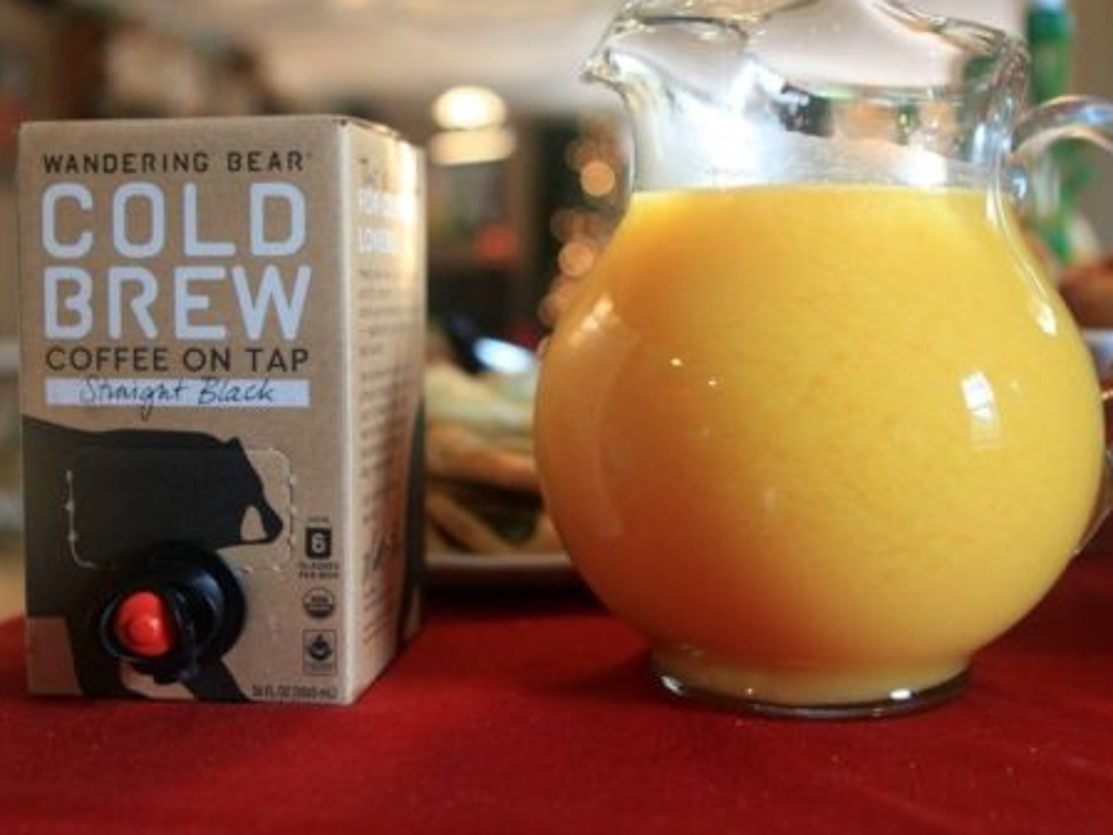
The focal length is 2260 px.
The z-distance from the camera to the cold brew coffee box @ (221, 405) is 0.722 m.
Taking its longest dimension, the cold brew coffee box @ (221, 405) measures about 0.184 m.
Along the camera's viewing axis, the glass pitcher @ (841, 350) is 0.680 m out.
